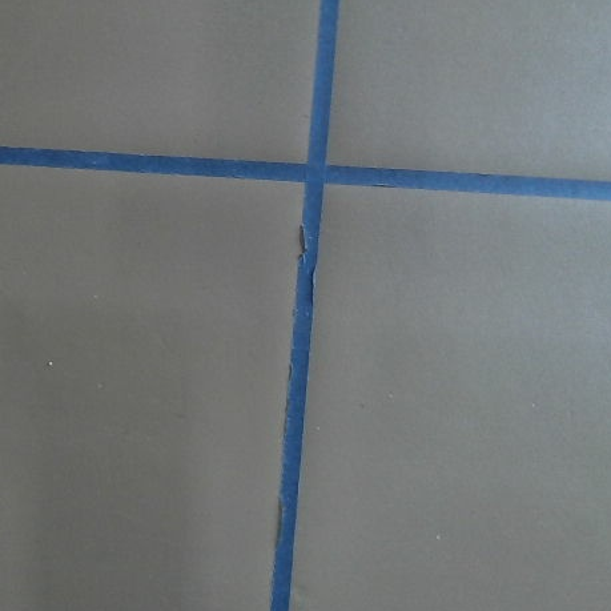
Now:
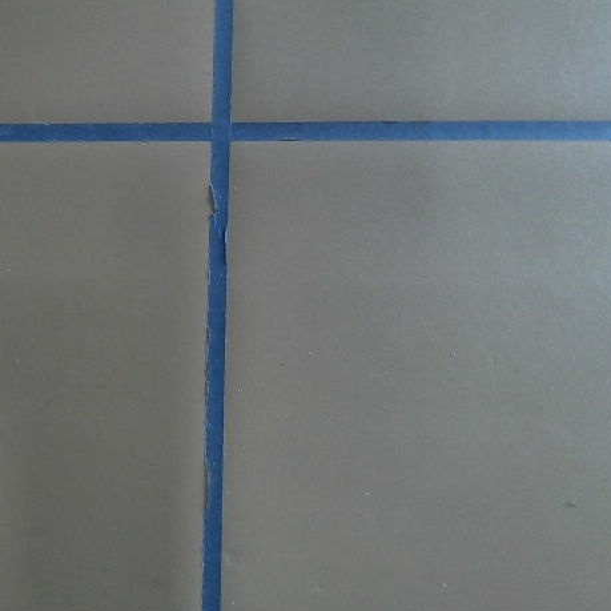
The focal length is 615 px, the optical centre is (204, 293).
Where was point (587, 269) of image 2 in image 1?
out of view
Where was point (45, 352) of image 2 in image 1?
[128, 379]
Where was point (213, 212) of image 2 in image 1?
[303, 251]
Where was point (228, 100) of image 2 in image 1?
[324, 143]
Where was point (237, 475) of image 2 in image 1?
[311, 512]
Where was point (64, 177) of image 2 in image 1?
[157, 208]
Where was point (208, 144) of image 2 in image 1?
[302, 185]
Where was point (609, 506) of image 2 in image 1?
out of view
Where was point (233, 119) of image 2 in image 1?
[328, 162]
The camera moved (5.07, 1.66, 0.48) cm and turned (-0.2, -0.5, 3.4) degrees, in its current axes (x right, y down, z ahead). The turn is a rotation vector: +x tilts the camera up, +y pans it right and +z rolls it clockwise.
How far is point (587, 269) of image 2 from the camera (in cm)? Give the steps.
Same point in image 1: out of view, so can't triangulate
Estimated depth ~ 31.7 cm
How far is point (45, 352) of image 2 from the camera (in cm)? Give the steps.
Same point in image 1: (128, 379)
Lens distortion: small
Corrected for the turn = (128, 379) rotated by (0.2, 0.5, -3.4) degrees = (139, 381)
Parallax in x = 139 - 45 = 94 px
Pixels from centre = 139 - 204 = -65 px
Depth = (focal length * move right - pixels from centre * move ahead) / parallax = (615 * 5.07 - (-65) * 0.48) / 94 = (3118.05 - (-31.2)) / 94 = 3149.25 / 94 = 33.5 cm
